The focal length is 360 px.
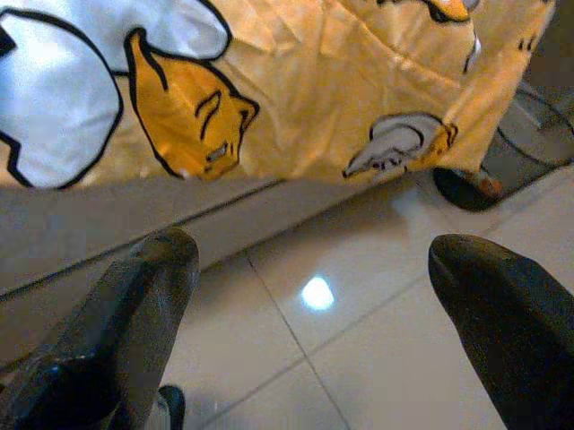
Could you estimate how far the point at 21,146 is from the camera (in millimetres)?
252

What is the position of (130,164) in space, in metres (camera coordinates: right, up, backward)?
(-0.145, 0.044, -0.331)

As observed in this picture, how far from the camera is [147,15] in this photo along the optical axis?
0.266 meters

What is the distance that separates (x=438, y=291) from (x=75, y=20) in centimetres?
26.9

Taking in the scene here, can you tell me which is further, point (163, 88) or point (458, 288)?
point (163, 88)

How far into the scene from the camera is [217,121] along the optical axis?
356 millimetres

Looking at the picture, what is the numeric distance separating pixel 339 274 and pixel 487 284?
2.454ft

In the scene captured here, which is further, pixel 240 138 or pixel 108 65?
pixel 240 138

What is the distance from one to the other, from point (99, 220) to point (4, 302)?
18.3 cm

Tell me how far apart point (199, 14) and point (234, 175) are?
190 mm

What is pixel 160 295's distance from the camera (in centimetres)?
7.4

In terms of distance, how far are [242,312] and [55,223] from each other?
0.421m

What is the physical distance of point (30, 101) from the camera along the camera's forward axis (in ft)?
0.771

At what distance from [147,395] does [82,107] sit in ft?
0.811

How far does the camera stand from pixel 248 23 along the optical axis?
31.8 centimetres

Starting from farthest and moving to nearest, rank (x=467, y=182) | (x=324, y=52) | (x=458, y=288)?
(x=467, y=182) → (x=324, y=52) → (x=458, y=288)

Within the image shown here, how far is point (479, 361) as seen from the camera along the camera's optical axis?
0.268 feet

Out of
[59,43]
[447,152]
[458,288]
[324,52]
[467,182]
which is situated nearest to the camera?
[458,288]

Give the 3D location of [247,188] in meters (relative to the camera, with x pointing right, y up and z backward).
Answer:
(-0.061, 0.036, -0.538)

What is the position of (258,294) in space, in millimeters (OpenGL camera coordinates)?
(-62, -170, -752)

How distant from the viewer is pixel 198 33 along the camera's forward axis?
0.296 metres

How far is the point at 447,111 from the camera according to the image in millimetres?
586

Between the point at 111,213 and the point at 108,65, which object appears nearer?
the point at 108,65
